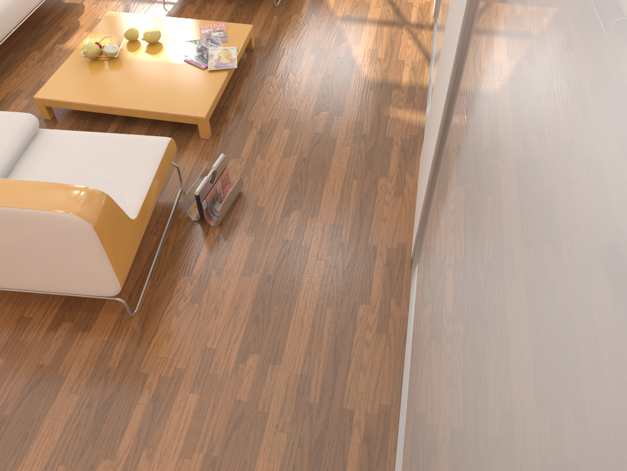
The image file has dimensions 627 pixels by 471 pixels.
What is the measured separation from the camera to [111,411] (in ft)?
6.57

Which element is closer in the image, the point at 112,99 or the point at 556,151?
the point at 556,151

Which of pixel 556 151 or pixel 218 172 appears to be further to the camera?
pixel 218 172

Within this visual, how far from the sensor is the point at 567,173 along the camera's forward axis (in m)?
0.52

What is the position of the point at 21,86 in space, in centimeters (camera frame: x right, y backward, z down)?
(-180, -336, -92)

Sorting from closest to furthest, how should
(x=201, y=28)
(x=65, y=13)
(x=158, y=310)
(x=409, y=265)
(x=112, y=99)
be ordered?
(x=158, y=310), (x=409, y=265), (x=112, y=99), (x=201, y=28), (x=65, y=13)

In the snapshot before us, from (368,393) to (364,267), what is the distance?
59cm

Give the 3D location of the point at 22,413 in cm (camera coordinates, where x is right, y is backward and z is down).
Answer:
(-107, -200, 65)

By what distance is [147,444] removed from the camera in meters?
1.92

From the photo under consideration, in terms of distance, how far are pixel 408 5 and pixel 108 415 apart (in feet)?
11.3

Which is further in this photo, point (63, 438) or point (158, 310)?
point (158, 310)

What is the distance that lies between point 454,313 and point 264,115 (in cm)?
231

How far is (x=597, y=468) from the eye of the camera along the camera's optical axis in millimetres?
373

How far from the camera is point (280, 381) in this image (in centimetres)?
208

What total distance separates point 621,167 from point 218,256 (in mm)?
2181

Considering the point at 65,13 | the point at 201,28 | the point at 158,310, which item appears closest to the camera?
the point at 158,310

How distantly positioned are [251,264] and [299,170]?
25.8 inches

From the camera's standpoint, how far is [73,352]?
216 centimetres

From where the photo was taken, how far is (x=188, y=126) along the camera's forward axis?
309 cm

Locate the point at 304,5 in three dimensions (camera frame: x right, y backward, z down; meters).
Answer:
(-0.07, -4.03, -1.70)

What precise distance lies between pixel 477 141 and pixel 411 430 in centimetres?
91

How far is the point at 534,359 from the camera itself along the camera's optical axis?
0.54 m

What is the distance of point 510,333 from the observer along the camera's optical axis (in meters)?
0.65
